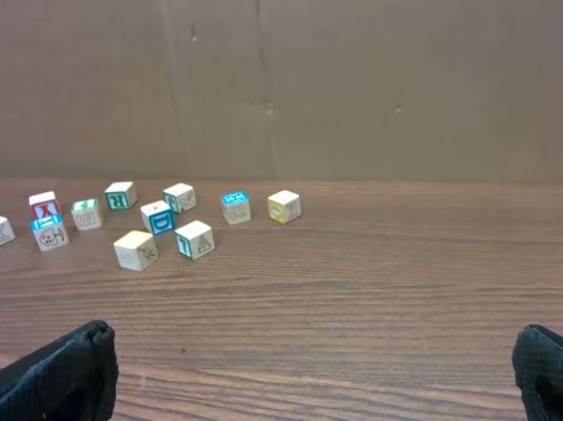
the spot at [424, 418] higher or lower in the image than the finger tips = lower
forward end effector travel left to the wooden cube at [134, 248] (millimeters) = 294
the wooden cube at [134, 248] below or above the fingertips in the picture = above
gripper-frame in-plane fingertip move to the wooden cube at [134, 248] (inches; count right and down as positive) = [-8.1, 6.2]
